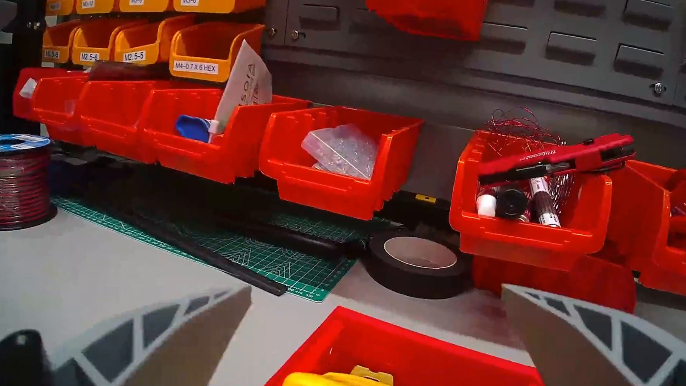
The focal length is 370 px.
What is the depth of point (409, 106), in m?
0.45
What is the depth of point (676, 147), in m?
0.37
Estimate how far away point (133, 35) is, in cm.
47.1
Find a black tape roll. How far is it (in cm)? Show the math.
Position in the image: (412, 265)
Endpoints: (368, 249), (469, 285)
Span in the image = sqrt((469 - 368)^2 + (285 - 249)^2) = 107 px
True span: about 10.8 cm
Depth = focal length * true span / span in the image = 370 * 10.8 / 107 = 37.3 cm
